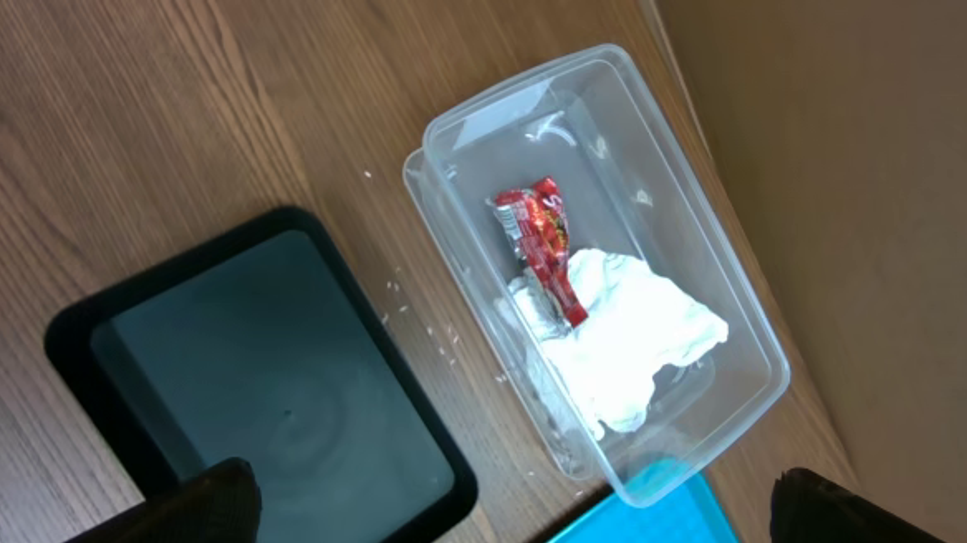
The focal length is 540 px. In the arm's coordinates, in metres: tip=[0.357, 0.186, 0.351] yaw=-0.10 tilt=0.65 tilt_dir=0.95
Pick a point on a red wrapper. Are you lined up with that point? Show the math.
Red wrapper: pixel (529, 207)
Where the gripper would land if it went straight down: (356, 380)
Gap right in the picture ≈ 0.137 m
Gap up in the picture ≈ 0.150 m
Picture right, in the arm's axes = (cos(yaw), sin(yaw)) = (cos(-0.10), sin(-0.10)) = (0.995, -0.100)
Picture up, in the arm's axes = (-sin(yaw), cos(yaw)) = (0.100, 0.995)
Move = gap right × picture right + gap up × picture up = 0.137 × (0.995, -0.100) + 0.150 × (0.100, 0.995) = (0.151, 0.136) m
Goal = tip + move = (0.357, 0.186) + (0.151, 0.136) = (0.508, 0.322) m
Distance to move = √(0.151² + 0.136²) = 0.203 m
Lined up (within 0.02 m)? 0.203 ≥ 0.02, so no
